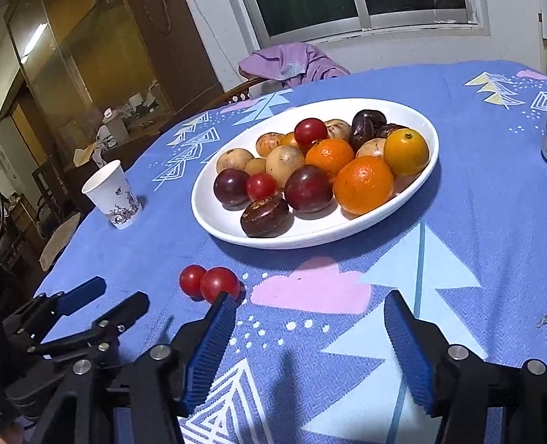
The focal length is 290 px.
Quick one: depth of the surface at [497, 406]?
Around 5.4 cm
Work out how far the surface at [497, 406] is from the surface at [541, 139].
Around 32.0 cm
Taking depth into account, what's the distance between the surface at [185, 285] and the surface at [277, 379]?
Around 10.7 cm
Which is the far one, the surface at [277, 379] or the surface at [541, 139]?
The surface at [541, 139]
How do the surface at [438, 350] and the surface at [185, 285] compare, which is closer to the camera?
The surface at [438, 350]
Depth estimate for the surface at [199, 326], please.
Around 9.4 cm
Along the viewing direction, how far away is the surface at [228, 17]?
Around 114.5 cm
